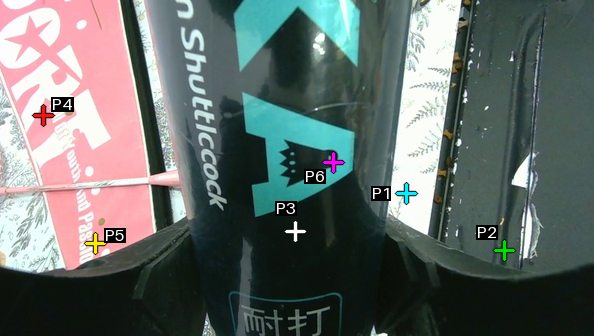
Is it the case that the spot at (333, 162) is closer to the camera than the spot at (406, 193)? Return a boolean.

True

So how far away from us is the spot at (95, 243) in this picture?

Roughly 316 mm.

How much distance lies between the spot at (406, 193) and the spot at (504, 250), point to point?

Roughly 91 mm.

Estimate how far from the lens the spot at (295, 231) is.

Roughly 72 mm.

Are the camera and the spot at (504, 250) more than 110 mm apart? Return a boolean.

True

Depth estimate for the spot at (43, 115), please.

Roughly 377 mm.

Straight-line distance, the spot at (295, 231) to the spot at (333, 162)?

Roughly 19 mm.

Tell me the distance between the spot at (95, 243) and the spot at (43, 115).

Roughly 193 mm.

